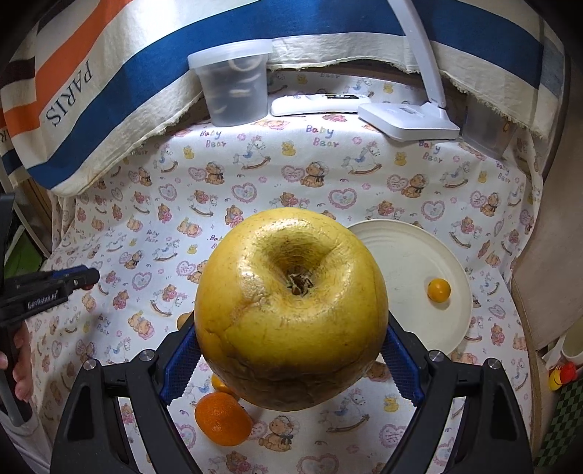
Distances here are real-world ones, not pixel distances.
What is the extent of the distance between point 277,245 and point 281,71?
0.33m

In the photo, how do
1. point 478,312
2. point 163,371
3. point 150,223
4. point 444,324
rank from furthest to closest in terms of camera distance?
point 150,223
point 478,312
point 444,324
point 163,371

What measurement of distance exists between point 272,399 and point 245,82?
281mm

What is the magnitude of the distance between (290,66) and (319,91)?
0.07 metres

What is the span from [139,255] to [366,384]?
352mm

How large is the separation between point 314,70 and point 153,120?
0.773 ft

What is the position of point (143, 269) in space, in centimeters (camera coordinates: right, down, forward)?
(-21.8, 4.6, 27.8)

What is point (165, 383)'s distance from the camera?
55mm

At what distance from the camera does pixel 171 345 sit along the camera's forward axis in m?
0.07

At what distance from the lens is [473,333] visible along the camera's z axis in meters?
0.20

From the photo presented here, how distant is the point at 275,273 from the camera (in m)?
0.08

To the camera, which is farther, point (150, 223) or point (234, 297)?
point (150, 223)

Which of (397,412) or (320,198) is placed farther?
(320,198)

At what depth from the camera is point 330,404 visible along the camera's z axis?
6.31 inches

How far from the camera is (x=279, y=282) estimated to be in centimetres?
7.5

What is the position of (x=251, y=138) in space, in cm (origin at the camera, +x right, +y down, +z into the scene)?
(-4.6, -11.4, 24.3)

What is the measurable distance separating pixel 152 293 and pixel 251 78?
293 millimetres

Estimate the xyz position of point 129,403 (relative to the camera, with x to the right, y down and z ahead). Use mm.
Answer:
(-178, 178, 144)

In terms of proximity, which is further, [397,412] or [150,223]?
[150,223]

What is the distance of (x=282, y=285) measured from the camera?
0.07 meters

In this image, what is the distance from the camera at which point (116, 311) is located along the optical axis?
0.23m

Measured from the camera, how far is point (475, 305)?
0.23 metres

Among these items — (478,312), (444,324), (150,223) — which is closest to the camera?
(444,324)
